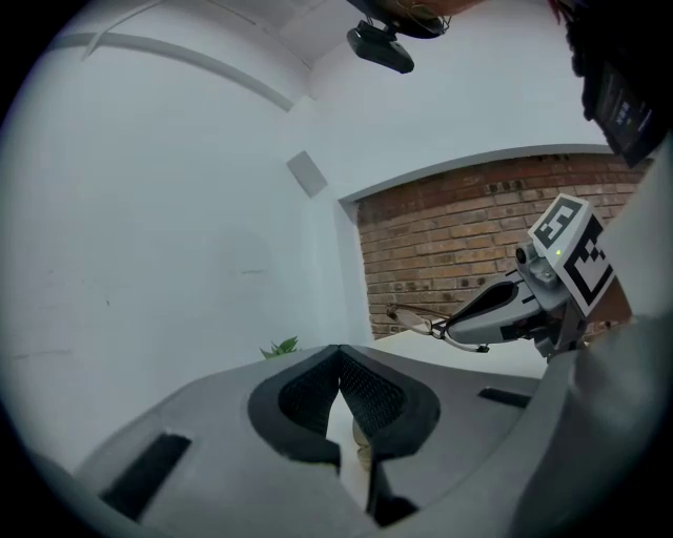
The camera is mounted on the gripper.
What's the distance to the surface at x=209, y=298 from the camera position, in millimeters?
422 millimeters.
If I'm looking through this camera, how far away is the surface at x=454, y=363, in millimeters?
313 millimeters.
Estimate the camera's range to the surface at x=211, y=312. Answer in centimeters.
42.0 centimeters.
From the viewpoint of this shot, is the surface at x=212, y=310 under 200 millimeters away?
No.
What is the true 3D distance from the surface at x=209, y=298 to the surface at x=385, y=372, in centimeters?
55.8 centimeters.
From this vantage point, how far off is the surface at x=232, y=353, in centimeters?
44.5 centimeters.
